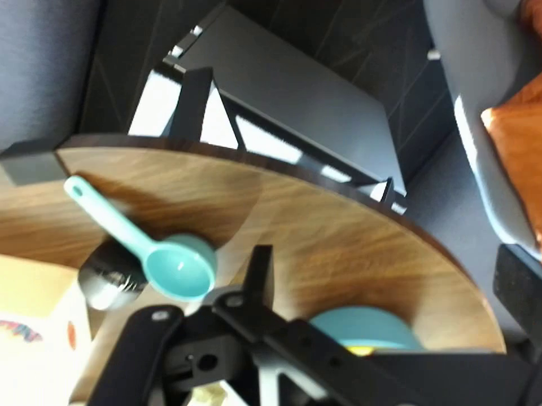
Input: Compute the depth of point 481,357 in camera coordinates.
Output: about 9.1 centimetres
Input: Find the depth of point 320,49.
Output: about 127.2 centimetres
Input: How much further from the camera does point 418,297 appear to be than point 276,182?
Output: about 6.0 centimetres
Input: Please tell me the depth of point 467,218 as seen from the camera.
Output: about 117.8 centimetres
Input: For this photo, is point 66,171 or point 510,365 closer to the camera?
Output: point 510,365
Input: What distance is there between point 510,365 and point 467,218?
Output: about 121.1 centimetres
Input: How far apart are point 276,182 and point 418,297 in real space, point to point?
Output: about 18.4 centimetres
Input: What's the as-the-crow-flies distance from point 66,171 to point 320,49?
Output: about 107.5 centimetres
